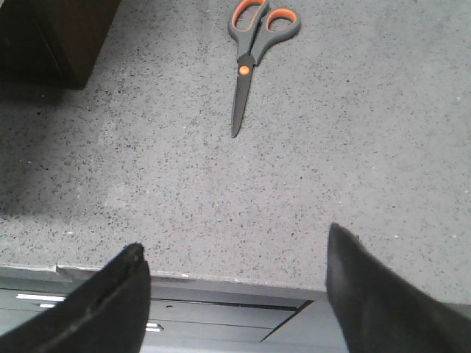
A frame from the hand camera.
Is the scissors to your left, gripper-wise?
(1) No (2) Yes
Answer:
1
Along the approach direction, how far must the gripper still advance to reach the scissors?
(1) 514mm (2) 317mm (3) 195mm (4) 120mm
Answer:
2
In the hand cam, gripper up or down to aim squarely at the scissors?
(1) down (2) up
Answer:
2
